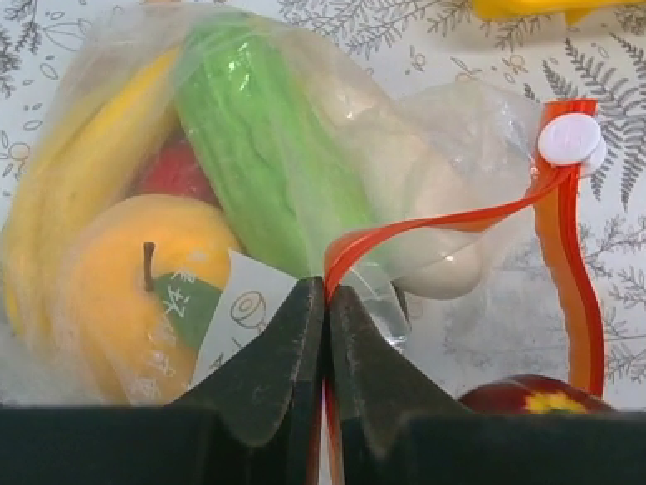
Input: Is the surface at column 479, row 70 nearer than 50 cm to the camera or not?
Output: Yes.
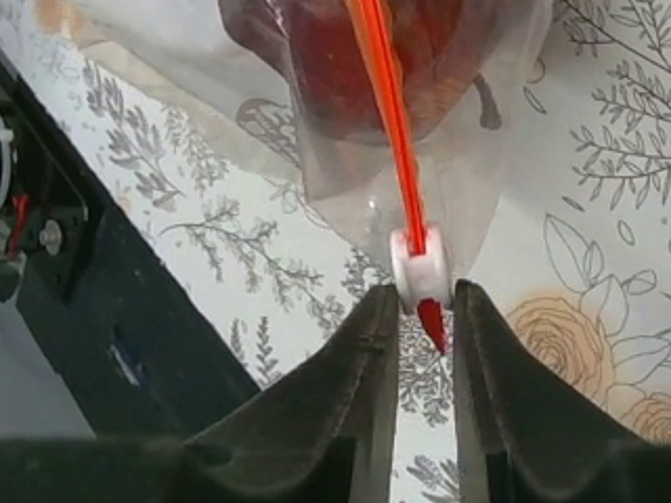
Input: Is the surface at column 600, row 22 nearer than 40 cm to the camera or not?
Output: Yes.
